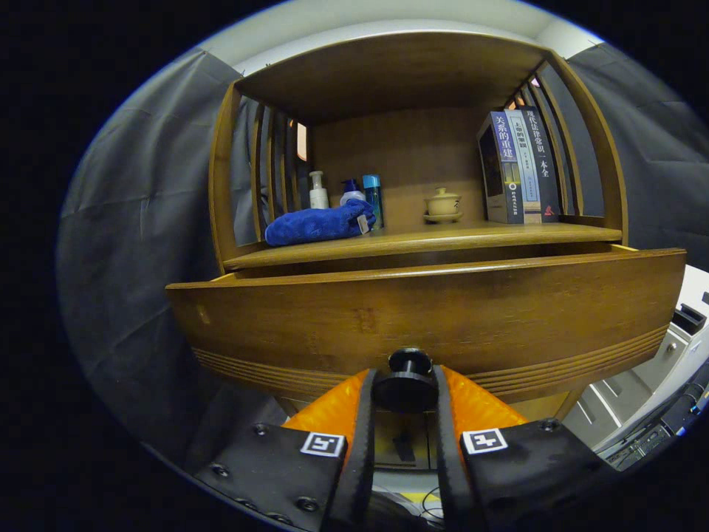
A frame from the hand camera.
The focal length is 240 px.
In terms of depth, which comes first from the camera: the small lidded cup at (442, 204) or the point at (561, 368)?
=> The point at (561, 368)
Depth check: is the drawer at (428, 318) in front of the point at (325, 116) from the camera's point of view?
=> Yes
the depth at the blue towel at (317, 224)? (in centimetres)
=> 36.6 cm
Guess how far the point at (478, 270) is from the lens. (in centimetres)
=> 11.6 cm
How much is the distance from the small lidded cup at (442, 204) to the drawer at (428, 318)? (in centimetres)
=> 38.3 cm
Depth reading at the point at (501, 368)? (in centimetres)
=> 12.6 cm
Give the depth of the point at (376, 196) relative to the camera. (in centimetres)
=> 51.9 cm
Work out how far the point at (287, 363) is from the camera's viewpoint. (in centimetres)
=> 17.6 cm
